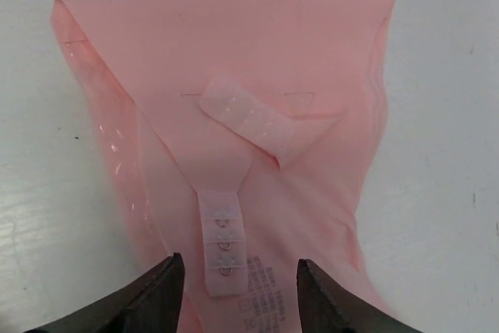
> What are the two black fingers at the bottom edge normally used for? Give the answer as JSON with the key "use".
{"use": "gripping and picking up objects"}
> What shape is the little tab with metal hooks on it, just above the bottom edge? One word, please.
Rectangular
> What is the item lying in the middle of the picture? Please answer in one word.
Bra
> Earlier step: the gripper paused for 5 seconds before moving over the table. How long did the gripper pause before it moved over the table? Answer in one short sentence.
The gripper paused for 5 seconds.
> How far do I need to slide sideways to line up with the bra at pixel x=270, y=82 (inches)? Leave out the unit. Count right as positive.
0.5
